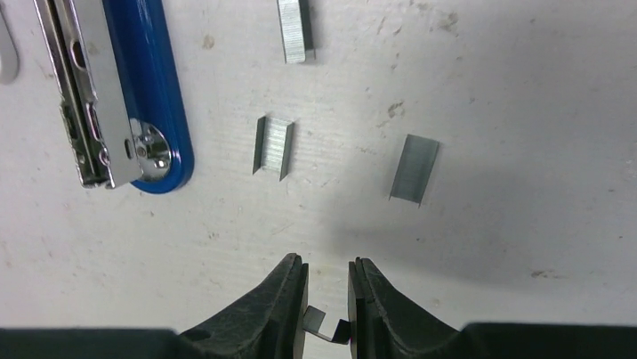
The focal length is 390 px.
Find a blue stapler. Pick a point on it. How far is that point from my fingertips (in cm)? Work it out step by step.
Where the fingertips would meet: at (327, 260), depth: about 14.9 cm
Blue stapler: at (106, 35), depth: about 13.6 cm
Forward = object depth - fingertip depth = 13.6 - 14.9 = -1.3 cm
Right of the fingertips: about -7.9 cm
Down from the fingertips: about -8.2 cm
Distance = sqrt(forward^2 + right^2 + down^2) = sqrt((-1.3)^2 + (-7.9)^2 + (-8.2)^2) = 11.5 cm
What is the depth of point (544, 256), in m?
0.156
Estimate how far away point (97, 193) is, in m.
0.194
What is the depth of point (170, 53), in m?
0.154
